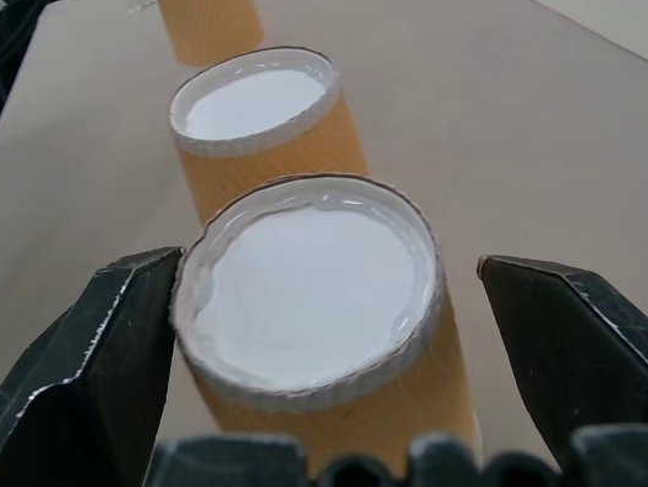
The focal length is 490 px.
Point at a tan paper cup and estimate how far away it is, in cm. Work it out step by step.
Pixel: (312, 315)
Edges: (186, 359), (449, 302)
Span in pixels = sqrt((449 - 186)**2 + (359 - 302)**2) = 269 px
Real span ~ 4.3 cm
Depth = focal length * real span / span in pixels = 490 * 4.3 / 269 = 7.8 cm
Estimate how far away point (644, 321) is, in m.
0.066
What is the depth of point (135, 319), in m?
0.077
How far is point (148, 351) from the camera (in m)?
0.081
